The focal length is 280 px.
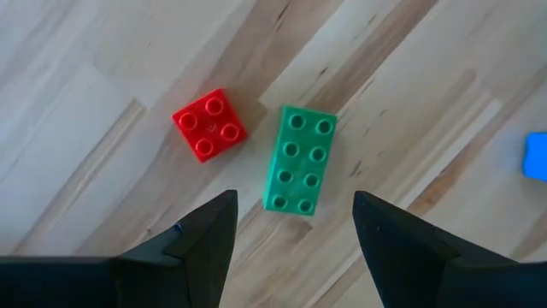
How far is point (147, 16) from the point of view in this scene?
0.504ft

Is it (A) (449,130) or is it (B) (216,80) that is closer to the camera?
(B) (216,80)

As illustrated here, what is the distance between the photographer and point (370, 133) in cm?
18.5

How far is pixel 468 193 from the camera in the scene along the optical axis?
8.08 inches

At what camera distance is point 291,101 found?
0.571ft

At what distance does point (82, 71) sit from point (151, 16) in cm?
5.0

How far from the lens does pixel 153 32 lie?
15.6cm

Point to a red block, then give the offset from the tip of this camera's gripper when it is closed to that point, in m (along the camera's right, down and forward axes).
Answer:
(209,126), offset (-0.046, -0.036, 0.042)

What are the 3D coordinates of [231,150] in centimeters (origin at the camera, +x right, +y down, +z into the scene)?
(-2.8, -0.4, 17.6)

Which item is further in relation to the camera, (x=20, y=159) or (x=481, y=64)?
(x=481, y=64)

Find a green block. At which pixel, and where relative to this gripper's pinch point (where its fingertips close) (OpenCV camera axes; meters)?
[298,160], offset (0.003, -0.017, 0.050)

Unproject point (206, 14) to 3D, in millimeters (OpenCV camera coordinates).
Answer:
(-39, -81, 157)

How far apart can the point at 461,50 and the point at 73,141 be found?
0.25m

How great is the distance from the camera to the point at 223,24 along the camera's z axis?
0.523 ft

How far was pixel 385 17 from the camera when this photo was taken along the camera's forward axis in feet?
0.56

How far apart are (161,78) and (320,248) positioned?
0.15m

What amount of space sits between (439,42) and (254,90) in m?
0.12

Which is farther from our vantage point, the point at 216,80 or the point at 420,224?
the point at 216,80

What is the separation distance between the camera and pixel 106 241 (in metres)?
0.18
